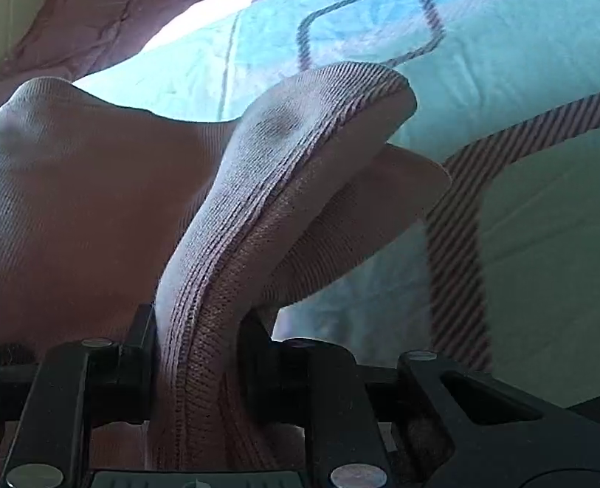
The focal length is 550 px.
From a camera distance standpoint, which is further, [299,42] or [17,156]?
[299,42]

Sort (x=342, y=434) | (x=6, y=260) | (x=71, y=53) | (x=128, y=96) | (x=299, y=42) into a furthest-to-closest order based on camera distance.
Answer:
(x=71, y=53) → (x=128, y=96) → (x=299, y=42) → (x=6, y=260) → (x=342, y=434)

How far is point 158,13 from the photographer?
1.367 metres

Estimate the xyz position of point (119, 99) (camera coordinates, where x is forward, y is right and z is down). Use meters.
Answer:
(0.490, -0.169, -0.137)

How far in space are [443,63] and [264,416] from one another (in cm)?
28.3

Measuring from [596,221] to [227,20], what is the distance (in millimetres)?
389

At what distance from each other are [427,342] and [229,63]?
0.301 meters

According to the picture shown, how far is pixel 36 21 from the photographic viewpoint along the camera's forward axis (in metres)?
1.696

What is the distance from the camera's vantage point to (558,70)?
0.909 feet

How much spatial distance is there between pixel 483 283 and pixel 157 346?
6.53 inches

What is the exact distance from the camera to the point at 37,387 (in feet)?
0.250

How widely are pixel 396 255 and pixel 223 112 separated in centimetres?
19.8

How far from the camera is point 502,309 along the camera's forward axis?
0.220m

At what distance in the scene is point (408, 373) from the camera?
91mm

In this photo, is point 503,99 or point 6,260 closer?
point 6,260

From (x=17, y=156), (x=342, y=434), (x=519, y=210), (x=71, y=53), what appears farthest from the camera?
(x=71, y=53)

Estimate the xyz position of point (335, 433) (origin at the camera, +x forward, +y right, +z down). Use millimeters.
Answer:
(72, 5, 26)

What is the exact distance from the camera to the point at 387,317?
0.799 feet

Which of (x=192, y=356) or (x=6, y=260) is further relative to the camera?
(x=6, y=260)

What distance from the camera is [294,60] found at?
40.0cm

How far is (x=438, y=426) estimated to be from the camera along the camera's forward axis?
7.5cm

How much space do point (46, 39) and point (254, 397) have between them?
1.789 meters

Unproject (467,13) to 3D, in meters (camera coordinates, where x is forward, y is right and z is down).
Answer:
(0.342, 0.120, -0.151)
